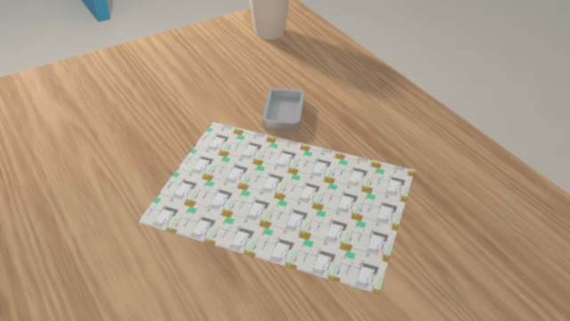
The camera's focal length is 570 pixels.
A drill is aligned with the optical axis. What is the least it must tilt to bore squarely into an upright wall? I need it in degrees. 42
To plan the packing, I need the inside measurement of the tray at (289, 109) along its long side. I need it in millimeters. 73
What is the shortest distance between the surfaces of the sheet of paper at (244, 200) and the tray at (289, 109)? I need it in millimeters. 11
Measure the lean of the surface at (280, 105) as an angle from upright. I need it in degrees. 90
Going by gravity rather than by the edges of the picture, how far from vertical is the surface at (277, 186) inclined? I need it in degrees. 90
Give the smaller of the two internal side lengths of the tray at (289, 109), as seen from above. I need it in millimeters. 44
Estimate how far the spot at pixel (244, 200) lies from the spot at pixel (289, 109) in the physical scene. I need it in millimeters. 193
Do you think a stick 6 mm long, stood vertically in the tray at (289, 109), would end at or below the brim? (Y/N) Y
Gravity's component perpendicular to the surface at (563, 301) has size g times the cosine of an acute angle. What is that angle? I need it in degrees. 0
